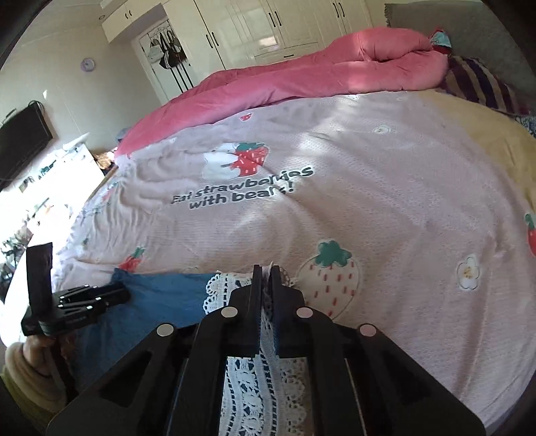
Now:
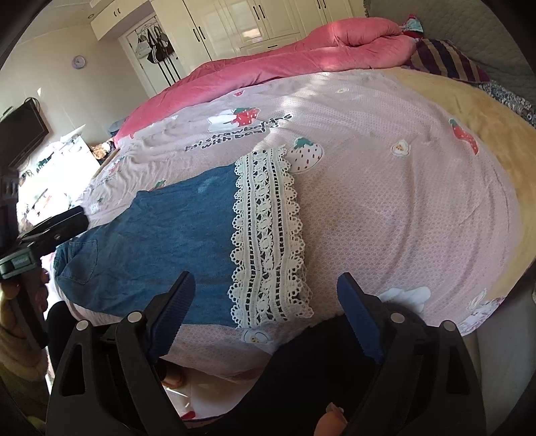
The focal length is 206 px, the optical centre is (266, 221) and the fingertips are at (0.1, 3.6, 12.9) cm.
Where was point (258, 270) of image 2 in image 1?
out of view
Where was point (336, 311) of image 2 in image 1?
out of view
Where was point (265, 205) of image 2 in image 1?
[255, 399]
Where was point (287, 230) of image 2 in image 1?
out of view
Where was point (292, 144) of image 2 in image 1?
[313, 246]
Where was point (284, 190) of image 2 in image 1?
[281, 383]
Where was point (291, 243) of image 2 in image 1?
out of view
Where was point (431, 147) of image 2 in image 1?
[503, 266]
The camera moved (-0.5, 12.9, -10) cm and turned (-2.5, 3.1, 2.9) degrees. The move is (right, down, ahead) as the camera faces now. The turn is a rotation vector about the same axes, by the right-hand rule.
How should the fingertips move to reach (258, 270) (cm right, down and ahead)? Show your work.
Match in image 1: out of view, so can't triangulate
Depth ≈ 17.7 cm
Right of the camera = (x − centre x) × depth / focal length = (258 − 266) × 17.7 / 206 = -0.7 cm
Down from the camera = (y − centre y) × depth / focal length = (270 − 221) × 17.7 / 206 = 4.2 cm
From the fingertips = (right, down, depth) − fingertips = (-0.7, 4.2, 17.7) − (0.1, 3.6, 12.9) = (-0.8, 0.6, 4.8) cm
If I closed now, would that point be between the fingertips? no
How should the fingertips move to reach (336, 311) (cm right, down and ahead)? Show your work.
Match in image 1: out of view, so can't triangulate
Depth ≈ 15.5 cm
Right of the camera ≈ 6.0 cm
Down from the camera ≈ 7.7 cm
From the fingertips = (right, down, depth) − fingertips = (6.0, 7.7, 15.5) − (0.1, 3.6, 12.9) = (5.9, 4.1, 2.6) cm
If I closed now, would that point be between the fingertips? no
